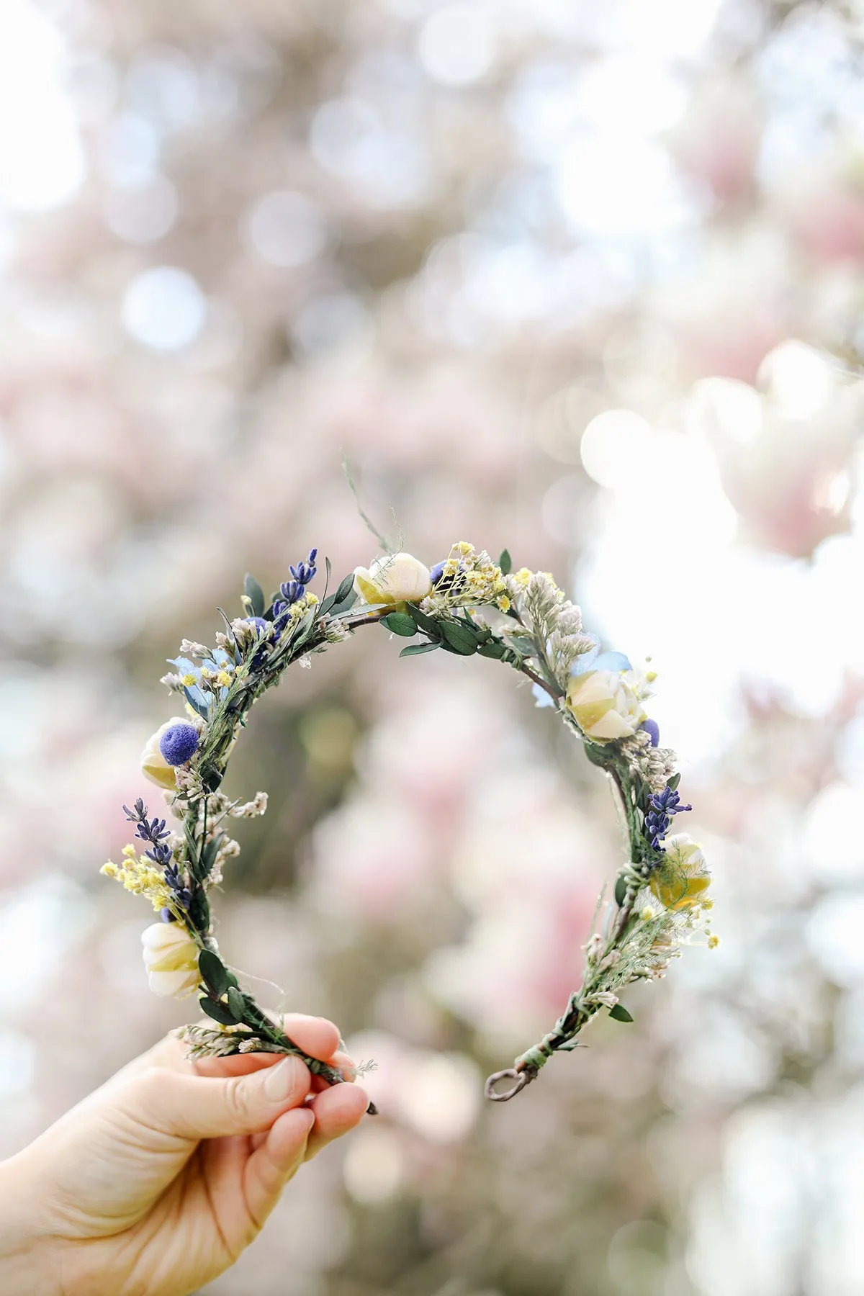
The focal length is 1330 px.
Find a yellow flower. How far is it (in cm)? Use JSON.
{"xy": [680, 874], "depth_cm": 47.0}
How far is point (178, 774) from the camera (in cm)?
46.2
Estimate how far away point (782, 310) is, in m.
0.67
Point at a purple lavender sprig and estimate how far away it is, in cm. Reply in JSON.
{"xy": [160, 855], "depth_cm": 46.8}
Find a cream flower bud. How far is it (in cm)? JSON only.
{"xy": [604, 705], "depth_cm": 46.1}
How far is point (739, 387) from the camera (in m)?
0.70
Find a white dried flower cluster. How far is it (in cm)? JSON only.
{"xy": [551, 621], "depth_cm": 47.3}
